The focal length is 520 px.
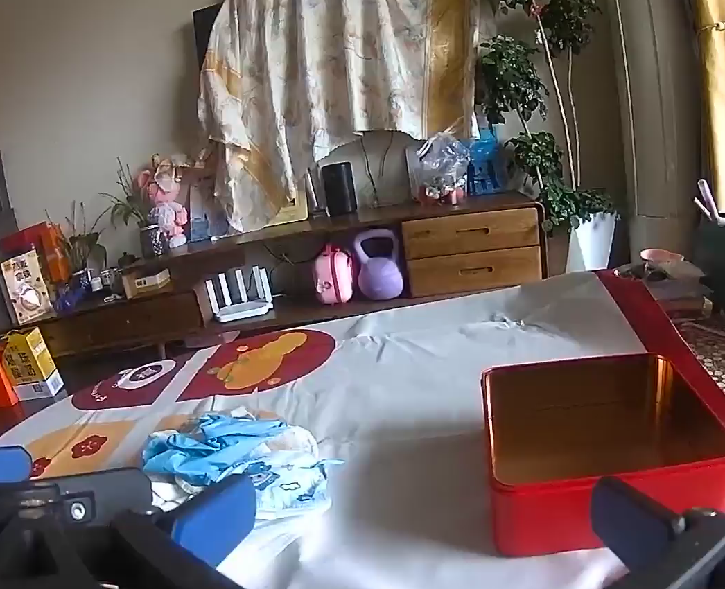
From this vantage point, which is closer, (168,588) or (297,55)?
(168,588)

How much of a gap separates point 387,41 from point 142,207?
1.24 metres

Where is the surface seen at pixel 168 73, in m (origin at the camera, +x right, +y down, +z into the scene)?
(-0.862, -0.977, 2.008)

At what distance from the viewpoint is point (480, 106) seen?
1818 mm

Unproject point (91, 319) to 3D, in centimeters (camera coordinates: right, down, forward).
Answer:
(-119.2, 7.6, 204.0)

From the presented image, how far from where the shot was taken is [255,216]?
82.24 inches

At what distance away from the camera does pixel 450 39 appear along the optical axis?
1.83 meters

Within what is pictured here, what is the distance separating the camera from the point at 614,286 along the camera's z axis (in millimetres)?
620

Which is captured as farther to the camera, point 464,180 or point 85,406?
point 464,180

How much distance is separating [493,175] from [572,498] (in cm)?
188.0

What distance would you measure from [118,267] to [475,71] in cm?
165.5

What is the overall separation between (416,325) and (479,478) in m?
0.38

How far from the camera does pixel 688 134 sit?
4.914 ft

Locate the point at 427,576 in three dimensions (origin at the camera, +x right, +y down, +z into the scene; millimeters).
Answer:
(40, 188, 306)

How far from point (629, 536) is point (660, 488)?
8.81 inches

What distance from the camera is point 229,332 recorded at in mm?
2214

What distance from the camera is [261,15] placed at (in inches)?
72.42

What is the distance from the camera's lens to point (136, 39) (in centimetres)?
197.4

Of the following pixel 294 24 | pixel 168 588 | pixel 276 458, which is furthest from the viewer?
pixel 294 24

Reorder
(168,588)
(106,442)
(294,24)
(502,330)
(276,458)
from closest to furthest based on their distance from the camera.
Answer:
(168,588), (276,458), (106,442), (502,330), (294,24)

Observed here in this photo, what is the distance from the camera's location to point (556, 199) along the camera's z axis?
1.75 m

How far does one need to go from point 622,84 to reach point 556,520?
1.85m

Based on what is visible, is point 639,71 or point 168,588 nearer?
point 168,588
